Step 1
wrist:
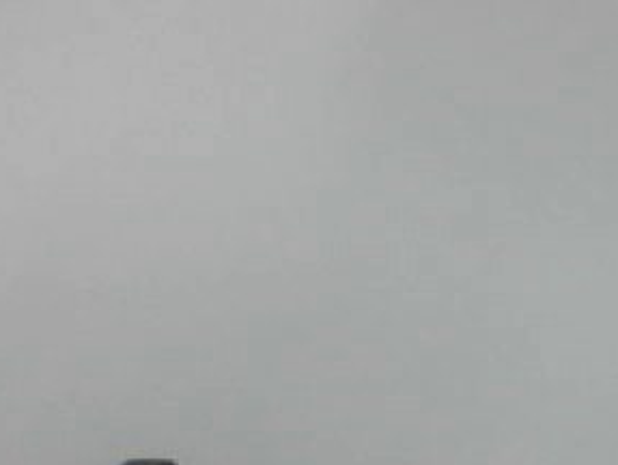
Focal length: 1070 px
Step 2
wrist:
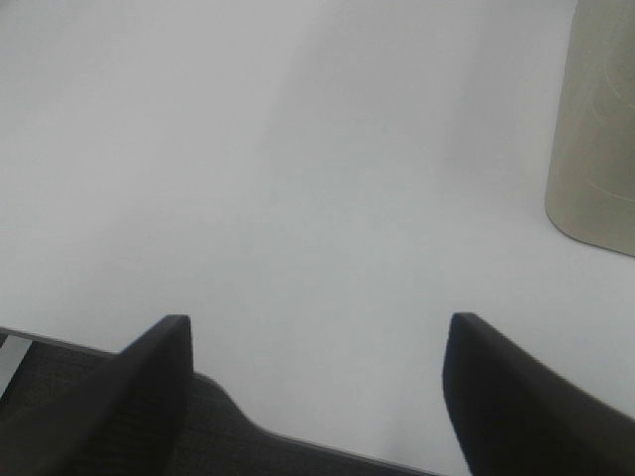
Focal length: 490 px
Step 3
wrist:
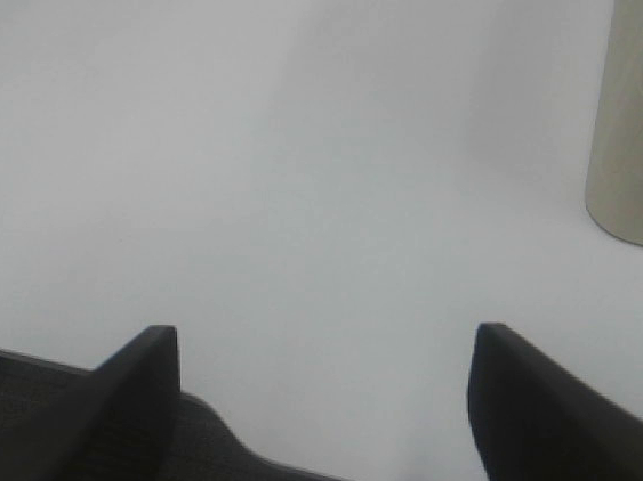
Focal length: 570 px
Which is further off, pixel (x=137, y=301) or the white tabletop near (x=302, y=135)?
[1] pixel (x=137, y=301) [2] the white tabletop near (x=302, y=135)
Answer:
2
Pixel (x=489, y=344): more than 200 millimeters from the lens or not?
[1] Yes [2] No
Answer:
2
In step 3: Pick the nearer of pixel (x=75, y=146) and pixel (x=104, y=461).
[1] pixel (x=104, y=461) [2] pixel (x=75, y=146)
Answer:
1
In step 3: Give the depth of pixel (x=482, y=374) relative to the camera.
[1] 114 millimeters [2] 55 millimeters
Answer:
1
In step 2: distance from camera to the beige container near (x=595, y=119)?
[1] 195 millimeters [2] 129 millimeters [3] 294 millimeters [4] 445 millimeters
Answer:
3
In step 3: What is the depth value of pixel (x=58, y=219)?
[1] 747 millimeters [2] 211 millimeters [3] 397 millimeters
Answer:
3
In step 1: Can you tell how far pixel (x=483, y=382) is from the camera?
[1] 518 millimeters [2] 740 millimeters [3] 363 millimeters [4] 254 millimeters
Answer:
3
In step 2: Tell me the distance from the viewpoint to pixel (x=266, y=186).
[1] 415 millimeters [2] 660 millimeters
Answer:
1
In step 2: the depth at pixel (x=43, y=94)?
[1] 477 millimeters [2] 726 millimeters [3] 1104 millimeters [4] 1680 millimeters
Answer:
1
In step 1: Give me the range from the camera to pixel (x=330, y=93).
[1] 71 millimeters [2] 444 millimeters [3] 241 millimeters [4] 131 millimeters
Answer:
2
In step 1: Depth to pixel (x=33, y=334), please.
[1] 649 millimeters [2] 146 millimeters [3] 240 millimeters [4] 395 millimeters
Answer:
4
